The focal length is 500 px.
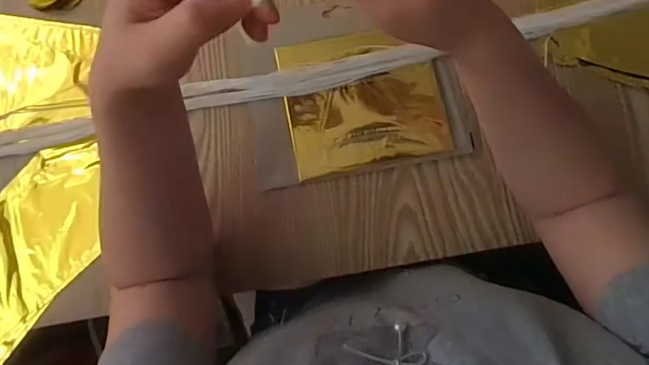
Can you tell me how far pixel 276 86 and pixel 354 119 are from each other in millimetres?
78

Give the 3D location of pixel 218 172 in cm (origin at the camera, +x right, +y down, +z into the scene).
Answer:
(-9.8, -1.1, 46.8)

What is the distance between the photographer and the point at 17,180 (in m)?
0.48

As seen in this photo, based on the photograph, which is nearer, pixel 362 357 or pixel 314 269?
pixel 362 357

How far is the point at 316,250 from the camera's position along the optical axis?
0.46 metres

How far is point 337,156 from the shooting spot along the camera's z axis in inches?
18.11

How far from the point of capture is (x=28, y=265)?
48.9cm

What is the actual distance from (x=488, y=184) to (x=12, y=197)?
44.2cm

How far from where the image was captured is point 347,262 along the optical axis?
46.2 centimetres

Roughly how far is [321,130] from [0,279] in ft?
1.10

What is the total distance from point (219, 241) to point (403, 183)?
175mm

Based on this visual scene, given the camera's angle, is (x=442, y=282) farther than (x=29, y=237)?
No

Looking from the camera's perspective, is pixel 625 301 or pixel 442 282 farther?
pixel 442 282

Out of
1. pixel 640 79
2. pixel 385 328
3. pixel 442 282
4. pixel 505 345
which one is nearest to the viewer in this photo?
pixel 505 345

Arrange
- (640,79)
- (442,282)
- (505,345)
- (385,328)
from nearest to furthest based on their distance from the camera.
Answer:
1. (505,345)
2. (385,328)
3. (442,282)
4. (640,79)

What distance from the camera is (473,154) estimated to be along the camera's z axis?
45.1 centimetres

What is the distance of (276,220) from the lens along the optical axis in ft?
1.52

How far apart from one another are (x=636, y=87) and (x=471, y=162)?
16.5cm

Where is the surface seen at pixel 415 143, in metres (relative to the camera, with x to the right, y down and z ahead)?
(0.083, -0.037, 0.452)

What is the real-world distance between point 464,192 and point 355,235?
106 millimetres

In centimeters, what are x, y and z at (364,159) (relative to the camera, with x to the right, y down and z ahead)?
(3.7, -2.2, 45.8)

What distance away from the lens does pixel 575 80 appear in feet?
1.47

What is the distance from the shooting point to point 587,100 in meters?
0.45
